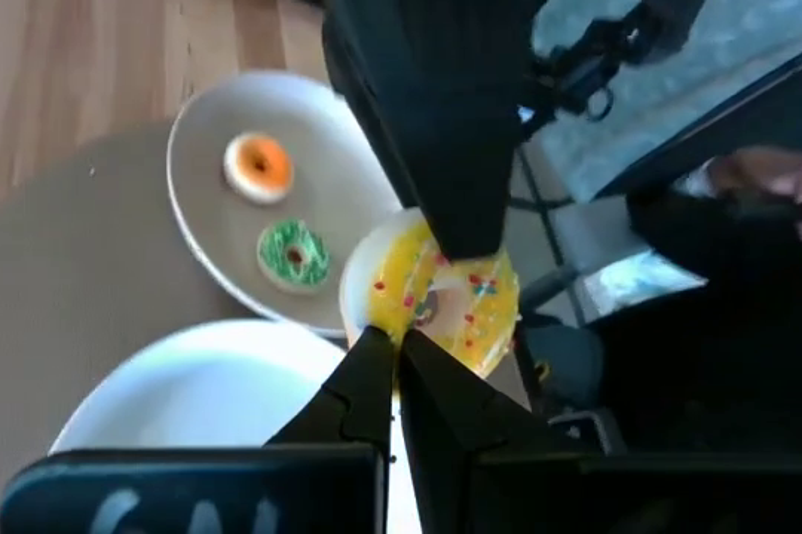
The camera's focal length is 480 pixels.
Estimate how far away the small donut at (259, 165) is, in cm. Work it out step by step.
Real size: about 4.7 cm
Opposite edges: (225, 169), (293, 169)
Apparent size = 293 - 225 = 68 px
Depth = focal length * real size / apparent size = 480 * 4.7 / 68 = 33.2 cm
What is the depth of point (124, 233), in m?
0.274
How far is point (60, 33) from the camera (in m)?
0.309
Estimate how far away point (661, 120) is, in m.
1.527
